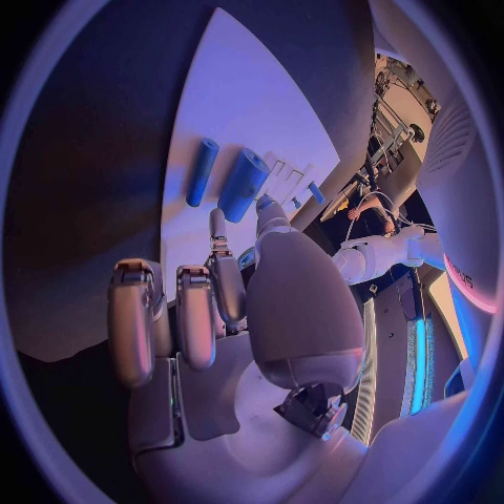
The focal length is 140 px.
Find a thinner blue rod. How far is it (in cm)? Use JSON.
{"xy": [202, 171], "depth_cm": 9.7}
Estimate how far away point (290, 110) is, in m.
0.11
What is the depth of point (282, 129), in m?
0.13
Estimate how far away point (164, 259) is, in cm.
17.4
